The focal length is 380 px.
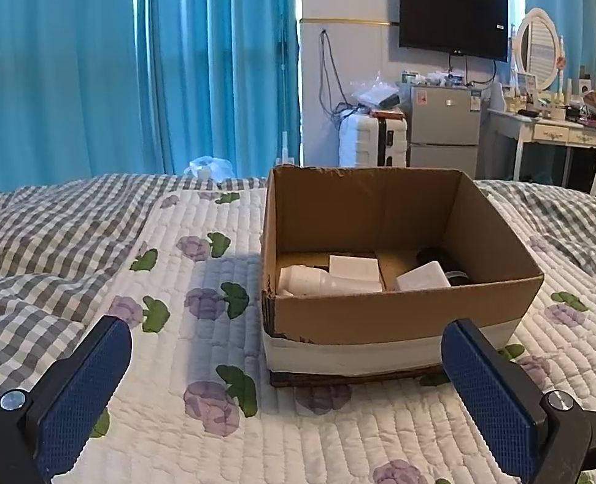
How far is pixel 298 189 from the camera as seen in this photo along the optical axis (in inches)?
15.37

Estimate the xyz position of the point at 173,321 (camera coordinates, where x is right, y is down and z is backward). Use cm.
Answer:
(-10.9, 7.1, -31.5)

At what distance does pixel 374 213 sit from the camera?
416 mm

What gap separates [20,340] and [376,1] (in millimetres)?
2233

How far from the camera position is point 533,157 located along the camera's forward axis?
2.040 meters

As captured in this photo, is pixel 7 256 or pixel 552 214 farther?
pixel 552 214

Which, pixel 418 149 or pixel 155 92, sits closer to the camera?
pixel 418 149

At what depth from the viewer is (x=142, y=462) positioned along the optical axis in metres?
0.187

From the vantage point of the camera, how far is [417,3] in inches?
68.37

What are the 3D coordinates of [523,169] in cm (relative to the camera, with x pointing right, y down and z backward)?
(143.0, -42.8, -204.7)

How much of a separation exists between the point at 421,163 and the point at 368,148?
1.001 ft

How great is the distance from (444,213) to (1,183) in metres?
1.221

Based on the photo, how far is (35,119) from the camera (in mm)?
1015

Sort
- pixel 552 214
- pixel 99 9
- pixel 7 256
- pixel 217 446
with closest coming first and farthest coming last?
pixel 217 446
pixel 7 256
pixel 552 214
pixel 99 9

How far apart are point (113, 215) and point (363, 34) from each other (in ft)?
6.325

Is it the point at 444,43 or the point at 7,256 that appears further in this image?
the point at 444,43

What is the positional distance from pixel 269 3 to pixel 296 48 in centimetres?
32.5

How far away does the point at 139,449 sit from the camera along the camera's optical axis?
0.194 metres

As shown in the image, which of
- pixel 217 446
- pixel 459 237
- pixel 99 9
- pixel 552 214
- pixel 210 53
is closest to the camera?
pixel 217 446

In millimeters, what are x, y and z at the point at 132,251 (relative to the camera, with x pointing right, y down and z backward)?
(-182, 13, -389)

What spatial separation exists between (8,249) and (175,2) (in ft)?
6.868

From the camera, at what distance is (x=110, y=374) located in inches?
3.44

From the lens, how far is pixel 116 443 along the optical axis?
18.5cm
